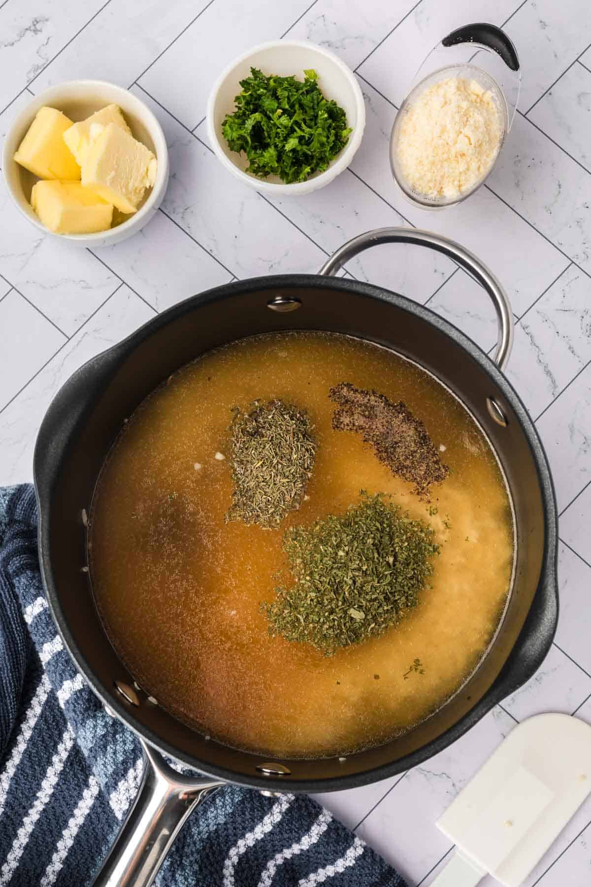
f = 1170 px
The grated parmesan cheese sits 24.5 in from the camera.
The depth of the bowl of chopped parsley located at [286, 116] is 24.6 in.
The glass measuring cup sits 25.2 in from the camera.
The real-world distance between the grated parmesan cheese located at [449, 138] and the glass measuring cup located at [470, 65] is approximately 1.9 in.
